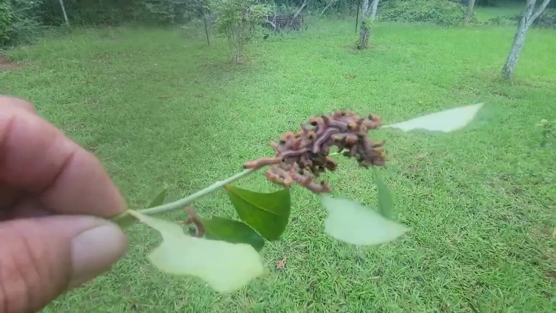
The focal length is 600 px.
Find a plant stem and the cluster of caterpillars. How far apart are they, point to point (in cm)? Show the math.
Plant stem: pixel (183, 201), depth ≈ 19.8 cm
Cluster of caterpillars: pixel (317, 149), depth ≈ 18.4 cm
Difference in the image plane ≈ 4.6 cm
Depth difference = 19.8 - 18.4 = 1.4 cm
Straight-line distance = sqrt(difference in the image plane^2 + depth difference^2) = sqrt(4.6^2 + 1.4^2) = 4.8 cm
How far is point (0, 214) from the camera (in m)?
0.250
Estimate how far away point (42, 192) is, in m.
0.251
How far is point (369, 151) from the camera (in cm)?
18.7
